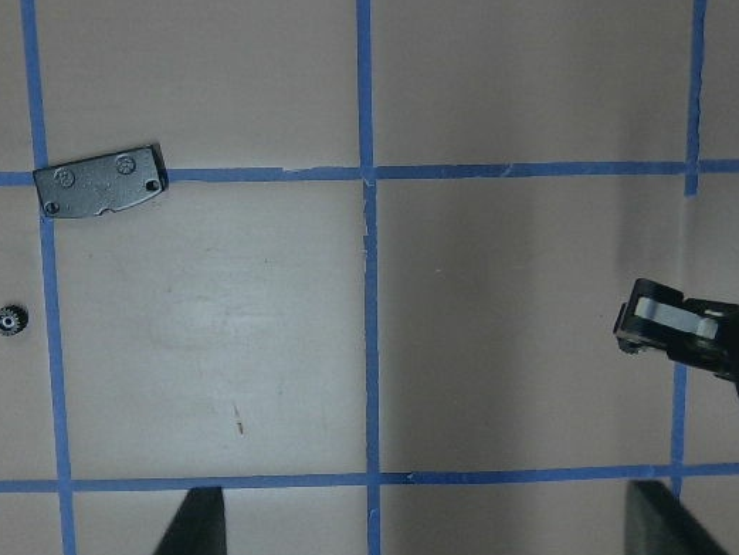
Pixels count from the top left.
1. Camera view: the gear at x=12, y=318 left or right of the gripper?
Left.
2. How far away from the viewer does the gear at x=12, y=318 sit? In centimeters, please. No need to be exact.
49cm.
